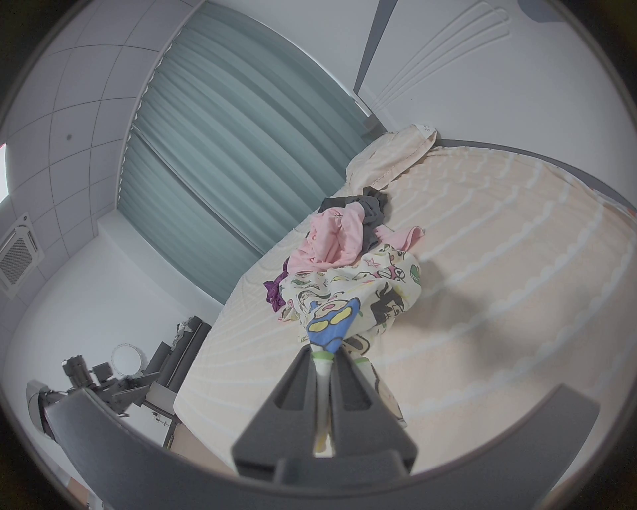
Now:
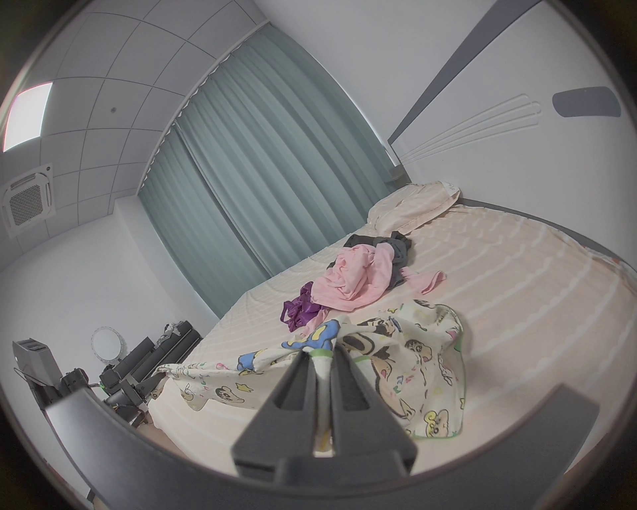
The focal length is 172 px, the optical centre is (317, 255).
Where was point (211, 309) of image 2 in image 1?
[215, 299]
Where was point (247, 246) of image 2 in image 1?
[234, 230]
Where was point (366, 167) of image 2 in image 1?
[337, 124]
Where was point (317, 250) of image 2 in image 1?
[301, 219]
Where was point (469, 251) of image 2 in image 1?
[451, 198]
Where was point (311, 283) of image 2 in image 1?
[288, 258]
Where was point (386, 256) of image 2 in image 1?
[354, 217]
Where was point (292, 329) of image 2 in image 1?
[275, 309]
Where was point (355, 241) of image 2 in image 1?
[326, 205]
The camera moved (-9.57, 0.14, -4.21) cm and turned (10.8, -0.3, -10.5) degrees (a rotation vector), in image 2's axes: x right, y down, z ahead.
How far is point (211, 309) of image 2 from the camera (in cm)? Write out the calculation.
In image 1: (215, 299)
Lens distortion: too large to triangulate
Estimated depth ≈ 260.3 cm
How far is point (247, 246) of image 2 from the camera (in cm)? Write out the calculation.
In image 1: (234, 230)
Lens distortion: too large to triangulate
Estimated depth ≈ 196.7 cm
